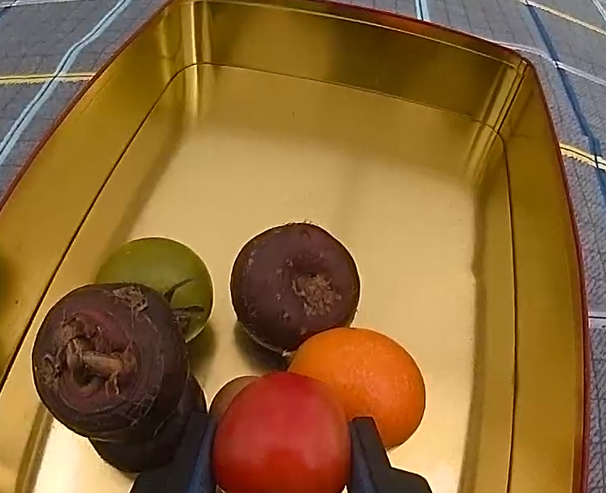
closer one (the surface at [382, 304], the gold tin at pixel [359, 75]): The surface at [382, 304]
distance camera to the red tomato at pixel [281, 449]: 9cm
the surface at [520, 386] observed depth: 16cm
camera-nearest of the surface at [388, 195] and the surface at [148, 291]: The surface at [148, 291]
